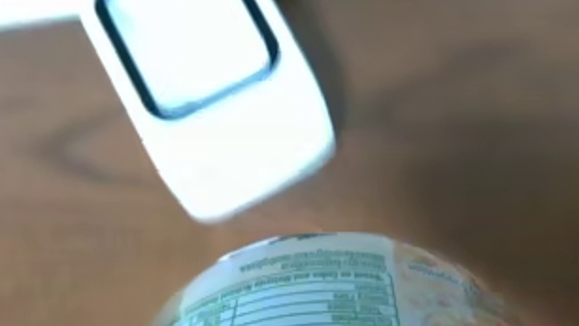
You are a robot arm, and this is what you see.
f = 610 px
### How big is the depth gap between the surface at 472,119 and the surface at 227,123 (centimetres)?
4.9 cm

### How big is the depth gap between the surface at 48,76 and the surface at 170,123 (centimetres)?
11.0 cm

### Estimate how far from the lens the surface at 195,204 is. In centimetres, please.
31.6 cm

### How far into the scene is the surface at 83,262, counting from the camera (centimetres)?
34.2 cm

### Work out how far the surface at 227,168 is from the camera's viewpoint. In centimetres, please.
30.2 cm

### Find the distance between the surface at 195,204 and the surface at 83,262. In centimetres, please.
7.9 cm

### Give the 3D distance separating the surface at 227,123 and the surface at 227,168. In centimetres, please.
2.4 cm

